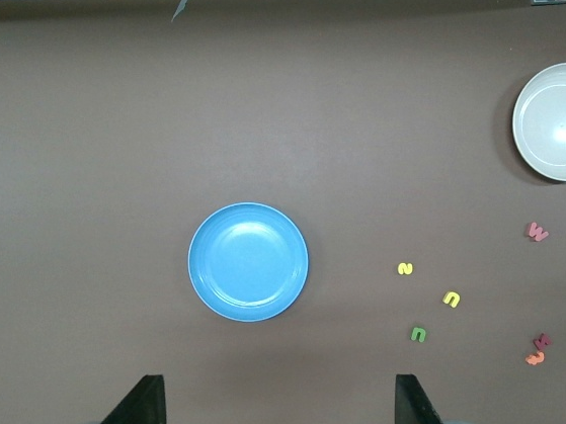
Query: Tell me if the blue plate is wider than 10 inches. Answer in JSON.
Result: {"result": false}
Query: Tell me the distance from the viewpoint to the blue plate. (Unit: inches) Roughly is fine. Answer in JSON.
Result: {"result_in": 26}
